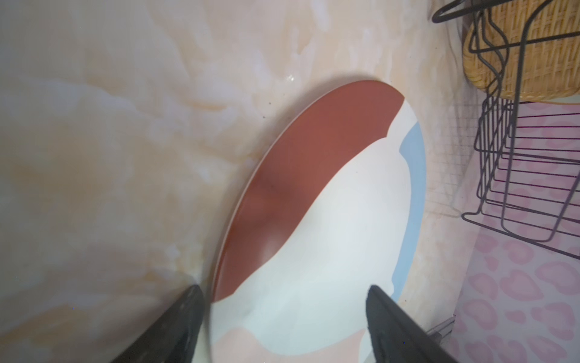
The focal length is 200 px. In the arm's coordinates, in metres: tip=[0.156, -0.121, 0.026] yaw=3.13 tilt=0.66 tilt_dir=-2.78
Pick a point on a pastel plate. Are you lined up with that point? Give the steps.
Pastel plate: pixel (323, 233)
Spot straight below the gripper: (256, 272)
Gap right in the image ≈ 0.053 m
Gap up in the image ≈ 0.006 m
Image right, in the arm's axes = (cos(yaw), sin(yaw)) = (cos(3.13), sin(3.13)) = (-1.000, 0.012)
Image up, in the arm's axes = (-sin(yaw), cos(yaw)) = (-0.012, -1.000)
Move = gap right × image right + gap up × image up = 0.053 × (-1.000, 0.012) + 0.006 × (-0.012, -1.000) = (-0.053, -0.005) m
Target = tip + move = (0.156, -0.121) + (-0.053, -0.005) = (0.103, -0.126) m
Distance to move = √((-0.053)² + (-0.005)²) = 0.053 m
Lined up (within 0.02 m)? 0.053 ≥ 0.02, so no
